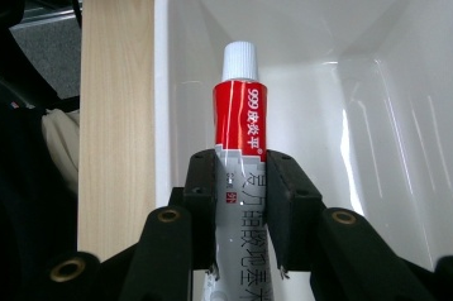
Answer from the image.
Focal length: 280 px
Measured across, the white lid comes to 0.011 m.
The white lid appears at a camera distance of 0.092 m.
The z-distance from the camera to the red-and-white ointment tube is 0.080 m.
